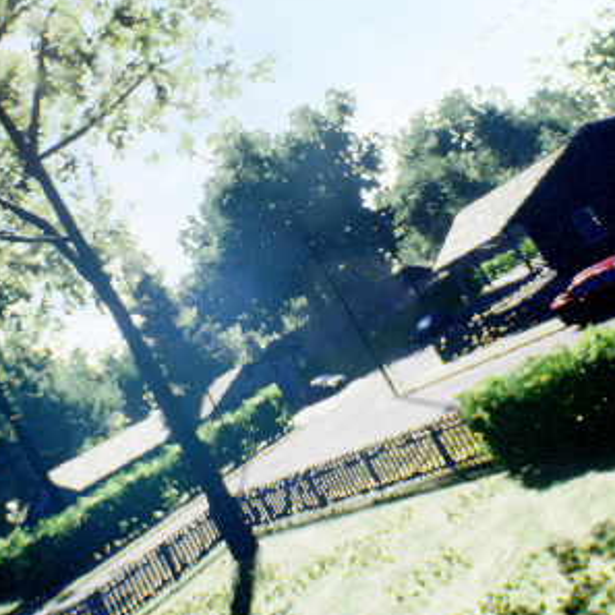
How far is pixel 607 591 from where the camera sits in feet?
28.7

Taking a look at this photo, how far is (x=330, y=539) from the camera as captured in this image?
1730cm

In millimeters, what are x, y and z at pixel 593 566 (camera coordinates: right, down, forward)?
(3743, 3326, 9550)

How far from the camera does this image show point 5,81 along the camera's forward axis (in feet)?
59.6

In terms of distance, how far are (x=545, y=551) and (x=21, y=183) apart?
67.6ft

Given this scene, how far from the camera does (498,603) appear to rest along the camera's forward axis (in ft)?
32.3

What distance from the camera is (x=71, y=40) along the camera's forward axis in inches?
758

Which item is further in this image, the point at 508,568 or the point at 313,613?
the point at 313,613

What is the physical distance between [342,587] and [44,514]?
2019 inches

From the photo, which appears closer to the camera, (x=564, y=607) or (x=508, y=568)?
(x=564, y=607)

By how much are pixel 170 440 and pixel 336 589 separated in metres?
46.4

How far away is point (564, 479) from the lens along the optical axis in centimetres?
1283

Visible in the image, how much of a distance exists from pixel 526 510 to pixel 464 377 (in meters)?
16.5

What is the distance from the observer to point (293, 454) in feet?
114

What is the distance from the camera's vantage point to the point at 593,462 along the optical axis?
12.8 m

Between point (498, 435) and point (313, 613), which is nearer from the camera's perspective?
point (313, 613)

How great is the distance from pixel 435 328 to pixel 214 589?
38.4 meters

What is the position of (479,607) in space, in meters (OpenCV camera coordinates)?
(2.34, 4.06, 10.01)

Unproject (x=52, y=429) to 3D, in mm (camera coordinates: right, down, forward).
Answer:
(-29860, 13721, 78498)

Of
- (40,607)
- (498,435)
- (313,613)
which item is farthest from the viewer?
(40,607)

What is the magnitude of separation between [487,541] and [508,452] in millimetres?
3273

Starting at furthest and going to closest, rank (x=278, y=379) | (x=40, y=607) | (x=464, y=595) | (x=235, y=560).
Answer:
(x=278, y=379), (x=40, y=607), (x=235, y=560), (x=464, y=595)

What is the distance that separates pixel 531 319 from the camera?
31317 mm
